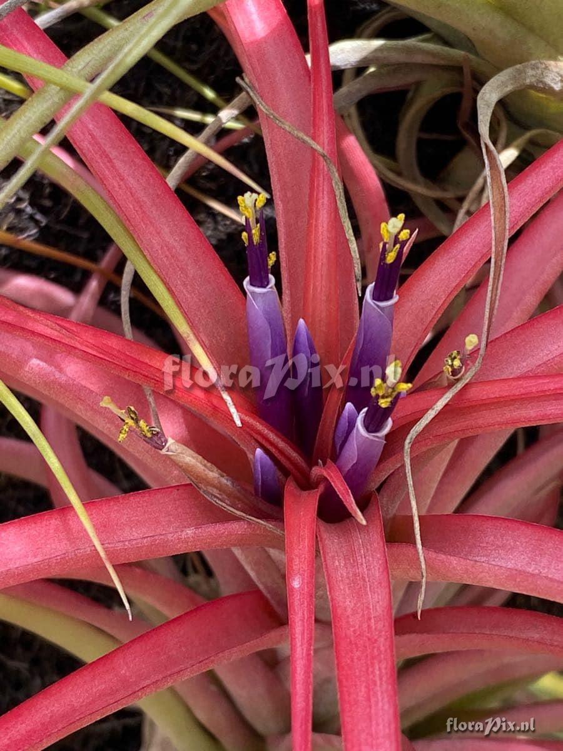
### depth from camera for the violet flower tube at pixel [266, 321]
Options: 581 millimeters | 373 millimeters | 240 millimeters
240 millimeters

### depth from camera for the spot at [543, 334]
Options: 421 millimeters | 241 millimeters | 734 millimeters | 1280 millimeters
241 millimeters

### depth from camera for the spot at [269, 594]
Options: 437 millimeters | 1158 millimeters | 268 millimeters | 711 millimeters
268 millimeters

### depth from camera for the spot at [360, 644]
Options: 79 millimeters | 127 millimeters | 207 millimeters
207 millimeters

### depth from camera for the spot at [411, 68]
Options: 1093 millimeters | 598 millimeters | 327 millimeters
327 millimeters

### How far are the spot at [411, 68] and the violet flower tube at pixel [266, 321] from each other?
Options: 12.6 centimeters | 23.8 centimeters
12.6 centimeters

